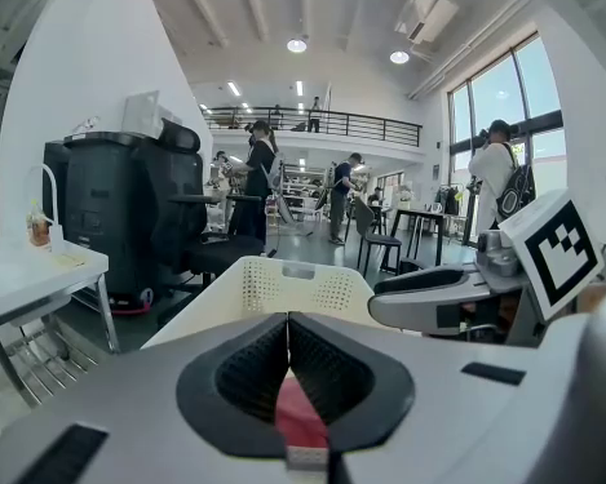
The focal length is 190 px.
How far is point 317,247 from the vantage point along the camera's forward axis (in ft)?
9.960

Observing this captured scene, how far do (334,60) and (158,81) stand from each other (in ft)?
18.369

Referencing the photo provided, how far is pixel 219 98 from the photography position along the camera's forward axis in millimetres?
5666

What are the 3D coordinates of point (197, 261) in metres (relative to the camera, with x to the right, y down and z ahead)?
(-0.479, 0.099, 0.817)

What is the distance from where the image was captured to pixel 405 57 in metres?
3.441

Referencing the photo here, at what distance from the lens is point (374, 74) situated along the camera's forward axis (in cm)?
482.7

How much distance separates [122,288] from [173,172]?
74.3cm

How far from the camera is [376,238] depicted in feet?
6.225

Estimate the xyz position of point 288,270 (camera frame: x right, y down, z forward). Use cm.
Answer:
(-3.0, 6.3, 42.7)

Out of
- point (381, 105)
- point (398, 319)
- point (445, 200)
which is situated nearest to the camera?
point (398, 319)

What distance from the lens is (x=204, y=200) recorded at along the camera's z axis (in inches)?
27.19

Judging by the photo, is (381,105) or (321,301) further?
(381,105)

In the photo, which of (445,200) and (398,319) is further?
(445,200)

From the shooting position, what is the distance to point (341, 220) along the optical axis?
3.344 metres

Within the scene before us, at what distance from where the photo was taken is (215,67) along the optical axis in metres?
4.671

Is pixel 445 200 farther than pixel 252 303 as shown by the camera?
Yes

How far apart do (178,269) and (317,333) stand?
2.993ft

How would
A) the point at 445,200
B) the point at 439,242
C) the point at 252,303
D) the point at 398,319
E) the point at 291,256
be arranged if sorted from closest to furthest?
the point at 398,319 < the point at 252,303 < the point at 439,242 < the point at 291,256 < the point at 445,200

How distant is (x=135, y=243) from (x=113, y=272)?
0.722 feet

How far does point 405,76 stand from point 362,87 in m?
1.551

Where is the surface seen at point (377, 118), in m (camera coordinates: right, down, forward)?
(2.471, -3.832, 5.275)

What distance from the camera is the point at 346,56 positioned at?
4.587 metres

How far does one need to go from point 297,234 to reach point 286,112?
15.340 feet
